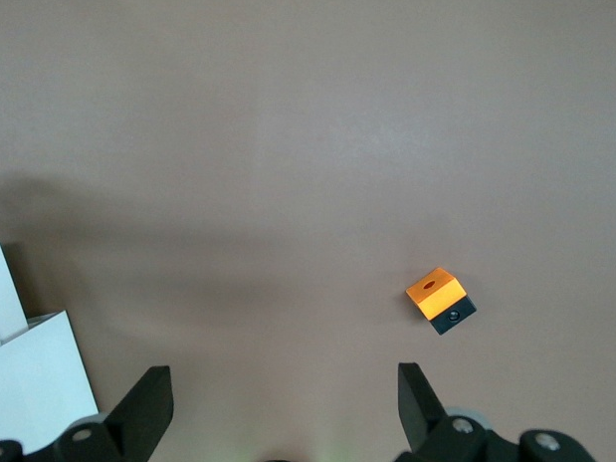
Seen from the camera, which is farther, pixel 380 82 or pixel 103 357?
pixel 103 357

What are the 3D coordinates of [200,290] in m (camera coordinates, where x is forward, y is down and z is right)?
(0.660, 0.101, -0.184)

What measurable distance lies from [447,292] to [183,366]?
467 mm

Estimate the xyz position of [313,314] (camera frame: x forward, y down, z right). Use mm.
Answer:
(669, 144, 11)

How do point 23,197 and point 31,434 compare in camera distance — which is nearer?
point 31,434

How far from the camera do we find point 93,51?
0.60 metres

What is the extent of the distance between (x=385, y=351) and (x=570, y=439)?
1.999 ft

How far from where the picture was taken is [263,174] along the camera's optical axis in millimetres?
633

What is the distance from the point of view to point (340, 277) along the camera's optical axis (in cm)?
66.0

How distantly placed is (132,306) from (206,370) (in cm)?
17.1

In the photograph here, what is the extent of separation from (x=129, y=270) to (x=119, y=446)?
0.59m

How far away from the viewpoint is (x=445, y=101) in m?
0.62

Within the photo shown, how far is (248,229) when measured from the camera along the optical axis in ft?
2.12

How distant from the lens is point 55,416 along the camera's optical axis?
57.7cm

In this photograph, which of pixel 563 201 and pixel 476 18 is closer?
pixel 476 18

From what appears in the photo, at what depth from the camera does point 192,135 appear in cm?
62.4

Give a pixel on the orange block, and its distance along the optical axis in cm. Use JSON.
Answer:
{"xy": [440, 300], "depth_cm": 59.2}

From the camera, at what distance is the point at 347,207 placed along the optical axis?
25.29 inches
